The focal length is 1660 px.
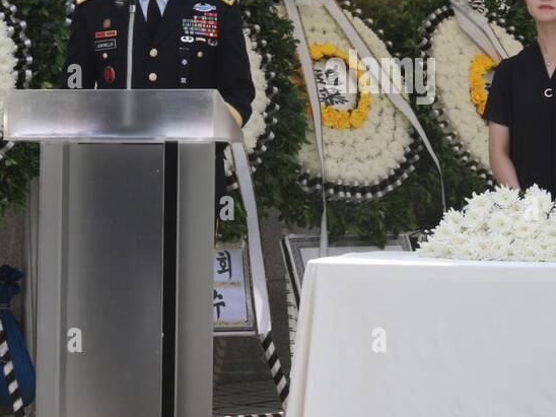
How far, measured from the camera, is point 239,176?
6.72 meters

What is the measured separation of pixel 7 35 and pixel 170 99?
71.1 inches

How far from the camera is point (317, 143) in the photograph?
7397 mm

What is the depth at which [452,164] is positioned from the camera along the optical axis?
7944 millimetres

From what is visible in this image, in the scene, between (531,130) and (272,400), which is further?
(272,400)

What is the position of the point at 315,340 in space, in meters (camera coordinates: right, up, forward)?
(0.09, -0.33, 4.14)

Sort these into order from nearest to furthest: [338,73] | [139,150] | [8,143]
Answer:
[139,150]
[8,143]
[338,73]

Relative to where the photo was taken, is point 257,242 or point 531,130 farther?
point 257,242

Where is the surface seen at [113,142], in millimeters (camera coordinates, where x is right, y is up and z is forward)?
(-478, 192, 4859)

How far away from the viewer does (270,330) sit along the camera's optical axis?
7353mm

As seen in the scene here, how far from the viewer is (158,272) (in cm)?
486

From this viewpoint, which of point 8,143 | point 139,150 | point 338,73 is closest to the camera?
point 139,150

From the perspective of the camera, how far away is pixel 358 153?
298 inches

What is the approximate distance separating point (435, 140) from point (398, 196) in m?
0.39

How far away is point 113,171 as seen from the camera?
4.88m

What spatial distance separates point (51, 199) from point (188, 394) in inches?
27.5

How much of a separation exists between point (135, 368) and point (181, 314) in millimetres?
204

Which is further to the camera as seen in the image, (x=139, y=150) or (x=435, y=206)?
(x=435, y=206)

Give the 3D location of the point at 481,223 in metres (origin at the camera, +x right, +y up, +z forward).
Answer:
(0.54, -0.04, 4.38)

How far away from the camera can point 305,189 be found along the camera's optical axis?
737 centimetres

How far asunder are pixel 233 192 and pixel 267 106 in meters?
0.44

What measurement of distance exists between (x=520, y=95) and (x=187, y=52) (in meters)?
1.12

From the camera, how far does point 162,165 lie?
16.0 ft
